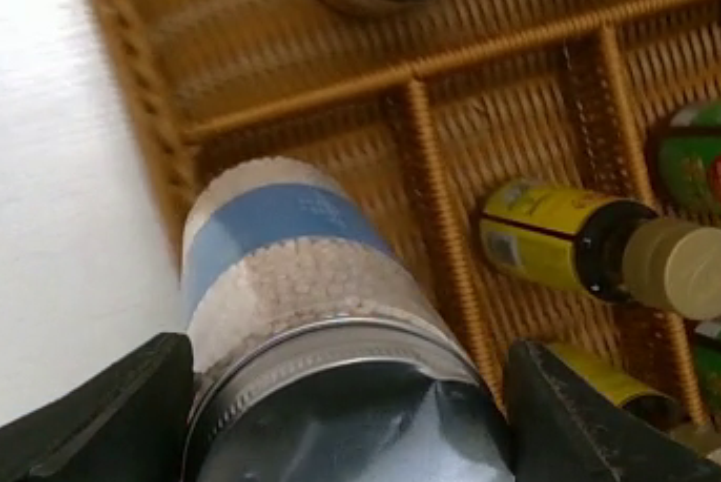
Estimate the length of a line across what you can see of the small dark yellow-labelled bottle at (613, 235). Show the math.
Real size: about 3.4 cm
Edge pixels: (600, 297), (621, 201)
Size in the image = sqrt((621 - 600)^2 + (297 - 201)^2) = 98 px
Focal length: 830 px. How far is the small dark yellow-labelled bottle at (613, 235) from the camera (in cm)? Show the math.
Depth = focal length * real size / size in the image = 830 * 3.4 / 98 = 28.8 cm
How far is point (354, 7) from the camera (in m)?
0.334
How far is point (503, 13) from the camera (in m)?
0.376
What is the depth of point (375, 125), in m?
0.369
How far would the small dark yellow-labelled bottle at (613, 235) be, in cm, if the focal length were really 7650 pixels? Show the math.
Depth = focal length * real size / size in the image = 7650 * 3.4 / 98 = 265.4 cm
